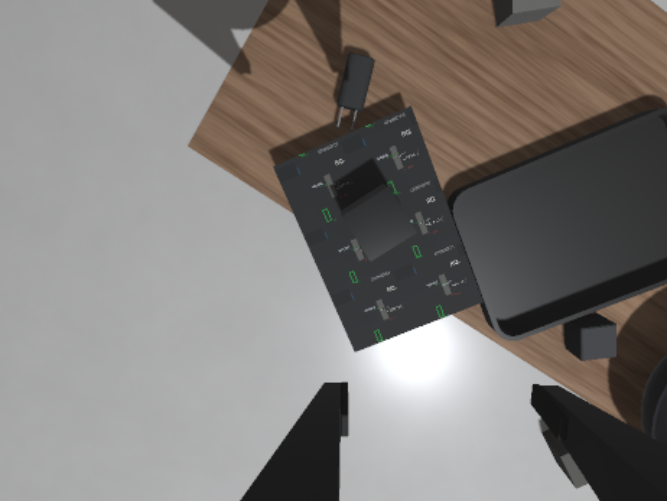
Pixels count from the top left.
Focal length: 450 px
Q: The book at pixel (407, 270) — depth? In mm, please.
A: About 418 millimeters.
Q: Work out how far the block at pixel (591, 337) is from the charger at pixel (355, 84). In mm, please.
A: Around 320 millimeters.
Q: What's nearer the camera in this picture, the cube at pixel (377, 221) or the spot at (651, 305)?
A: The cube at pixel (377, 221) is in front.
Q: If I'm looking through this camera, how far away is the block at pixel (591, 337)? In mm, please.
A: 427 millimeters from the camera.
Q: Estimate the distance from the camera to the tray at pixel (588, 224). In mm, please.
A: Maybe 438 millimeters.
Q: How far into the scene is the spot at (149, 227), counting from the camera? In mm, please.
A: I'd estimate 441 millimeters.
